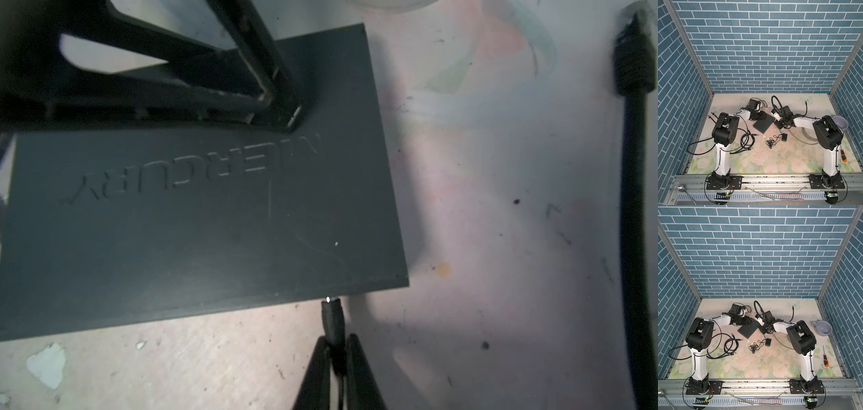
Left or right of the claw is the switch at pixel 199,220? -> left
I need to point straight at the plug at pixel 332,318. How much left/right, how much up/down? Use cm. -> left by 0.0 centimeters, up by 1.3 centimeters
From the end effector's own viewpoint, up or down to point at the switch at pixel 199,220? -> up
Determine the axial distance between the fingertips and the switch at pixel 199,220. Use cm. -> roughly 2.2 centimeters
